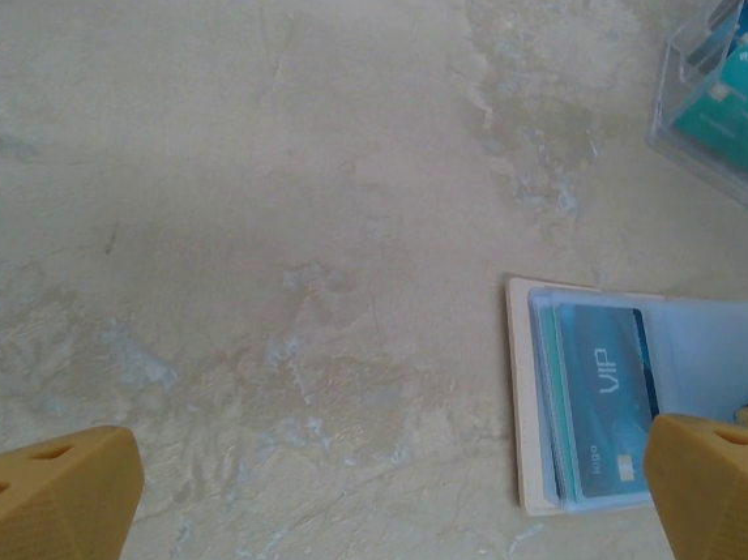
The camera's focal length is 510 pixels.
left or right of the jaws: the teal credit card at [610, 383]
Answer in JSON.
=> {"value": "right"}
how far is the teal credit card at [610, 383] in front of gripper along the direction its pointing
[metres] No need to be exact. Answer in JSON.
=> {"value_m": 0.12}
